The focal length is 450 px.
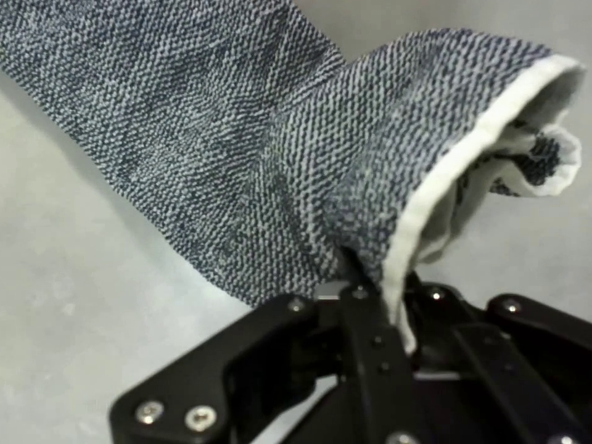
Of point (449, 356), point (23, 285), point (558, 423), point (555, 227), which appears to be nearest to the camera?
point (558, 423)

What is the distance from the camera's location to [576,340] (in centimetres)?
10.5

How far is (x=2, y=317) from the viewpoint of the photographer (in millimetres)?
300

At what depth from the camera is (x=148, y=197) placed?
0.24 meters

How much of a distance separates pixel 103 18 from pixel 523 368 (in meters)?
0.24

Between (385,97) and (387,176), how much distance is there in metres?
0.03

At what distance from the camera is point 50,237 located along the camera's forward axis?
0.29 metres

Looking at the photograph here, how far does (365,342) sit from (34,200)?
10.34 inches

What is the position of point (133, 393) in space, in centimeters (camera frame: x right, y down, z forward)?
(-3.2, 3.4, 8.9)

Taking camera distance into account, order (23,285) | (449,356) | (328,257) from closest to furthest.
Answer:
(449,356)
(328,257)
(23,285)

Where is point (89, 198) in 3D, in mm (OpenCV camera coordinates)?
(-132, -15, 288)

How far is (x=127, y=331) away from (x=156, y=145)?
14.4 centimetres

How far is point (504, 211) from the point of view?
313 mm

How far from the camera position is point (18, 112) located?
272 millimetres

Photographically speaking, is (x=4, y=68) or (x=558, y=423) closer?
(x=558, y=423)

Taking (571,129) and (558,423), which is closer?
(558,423)

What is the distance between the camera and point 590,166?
0.31 meters

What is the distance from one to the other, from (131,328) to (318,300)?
220mm

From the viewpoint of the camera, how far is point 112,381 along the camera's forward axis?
1.043 feet

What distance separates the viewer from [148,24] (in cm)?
22.8

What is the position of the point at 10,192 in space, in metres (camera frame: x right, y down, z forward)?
(-0.178, -0.019, 0.282)

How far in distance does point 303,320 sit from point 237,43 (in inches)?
6.53

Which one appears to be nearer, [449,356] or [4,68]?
[449,356]
